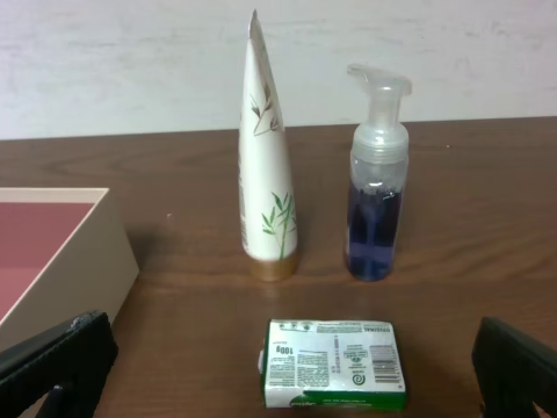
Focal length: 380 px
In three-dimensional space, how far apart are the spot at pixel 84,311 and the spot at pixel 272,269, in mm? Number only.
145
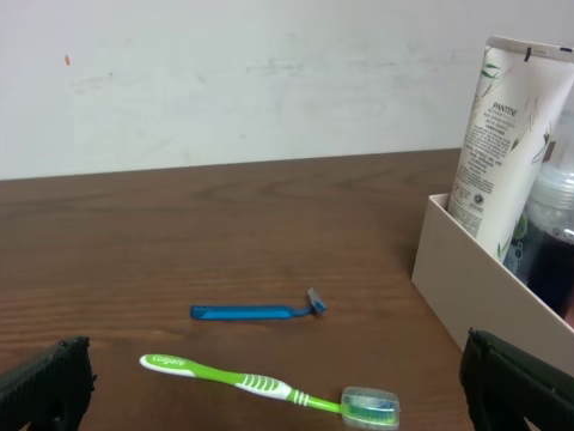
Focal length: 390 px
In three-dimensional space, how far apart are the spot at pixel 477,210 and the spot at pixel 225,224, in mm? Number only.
276
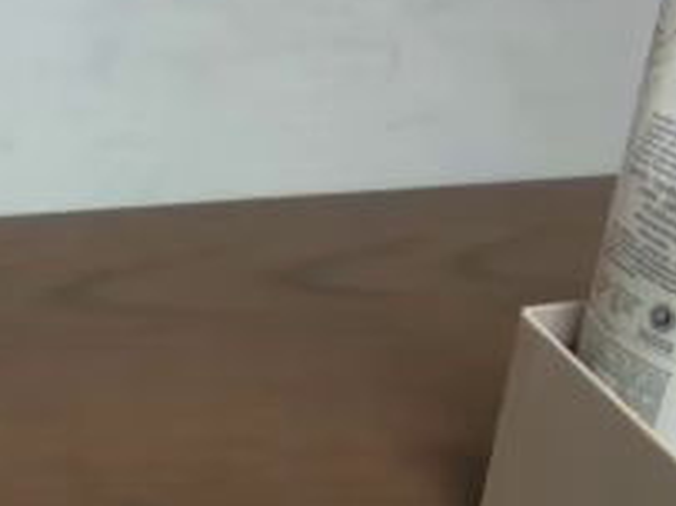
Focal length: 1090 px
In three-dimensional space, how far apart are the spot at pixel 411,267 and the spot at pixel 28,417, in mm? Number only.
228
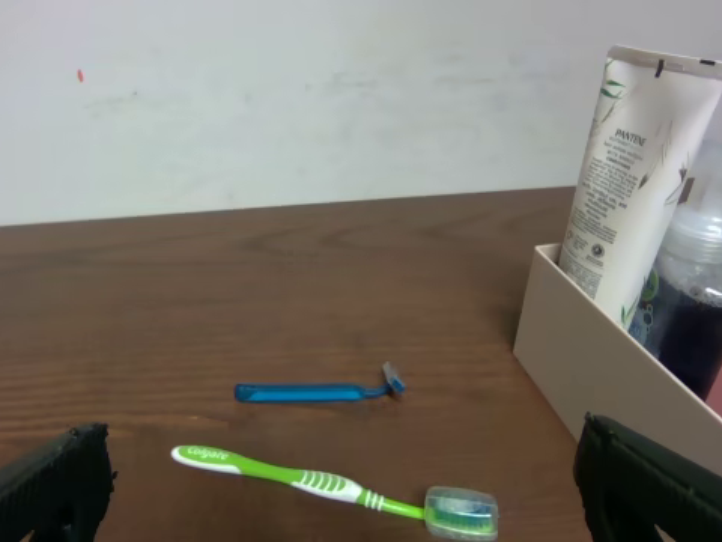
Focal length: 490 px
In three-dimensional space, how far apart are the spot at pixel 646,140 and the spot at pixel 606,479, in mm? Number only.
228
